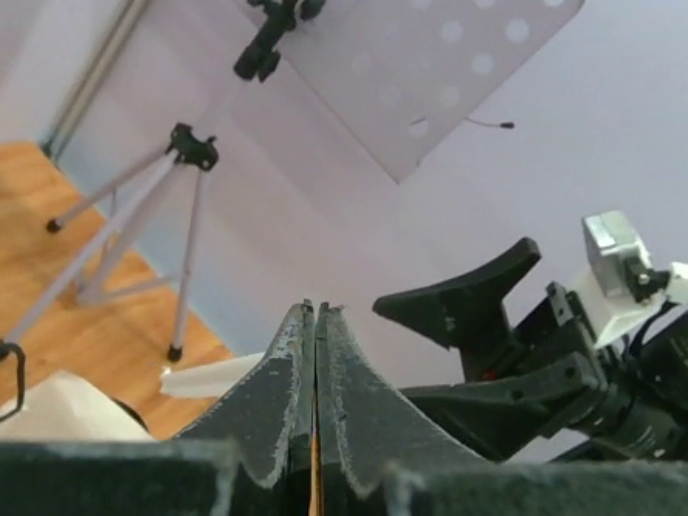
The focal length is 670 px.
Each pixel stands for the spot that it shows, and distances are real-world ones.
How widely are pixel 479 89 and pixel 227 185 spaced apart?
1.521 ft

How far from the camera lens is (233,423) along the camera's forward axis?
8.3 cm

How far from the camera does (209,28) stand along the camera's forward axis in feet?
3.066

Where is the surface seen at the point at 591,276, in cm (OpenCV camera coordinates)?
(15.5, 1.1, 42.7)

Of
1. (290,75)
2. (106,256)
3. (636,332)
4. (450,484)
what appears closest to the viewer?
(450,484)

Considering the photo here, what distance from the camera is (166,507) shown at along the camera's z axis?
3.2 centimetres

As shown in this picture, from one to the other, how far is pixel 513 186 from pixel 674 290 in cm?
45.1

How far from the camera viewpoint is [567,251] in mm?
832

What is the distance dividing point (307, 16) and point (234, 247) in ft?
1.450

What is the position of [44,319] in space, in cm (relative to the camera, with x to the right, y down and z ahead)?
(-37.2, 7.7, 81.8)

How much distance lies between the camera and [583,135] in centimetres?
78.5

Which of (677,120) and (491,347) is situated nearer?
(491,347)

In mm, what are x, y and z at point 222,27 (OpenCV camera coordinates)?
(-172, -326, 927)

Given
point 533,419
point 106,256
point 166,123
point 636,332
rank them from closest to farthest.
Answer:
point 533,419
point 636,332
point 106,256
point 166,123

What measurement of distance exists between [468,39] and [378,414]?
0.605 meters

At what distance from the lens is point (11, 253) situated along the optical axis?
0.855 metres

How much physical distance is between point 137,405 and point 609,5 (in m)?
0.721

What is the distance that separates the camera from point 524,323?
0.472 meters

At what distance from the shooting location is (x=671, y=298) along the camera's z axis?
40.1 centimetres

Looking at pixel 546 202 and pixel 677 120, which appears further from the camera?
pixel 546 202

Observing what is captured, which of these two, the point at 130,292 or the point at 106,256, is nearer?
the point at 106,256

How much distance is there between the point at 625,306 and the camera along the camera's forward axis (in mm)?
403
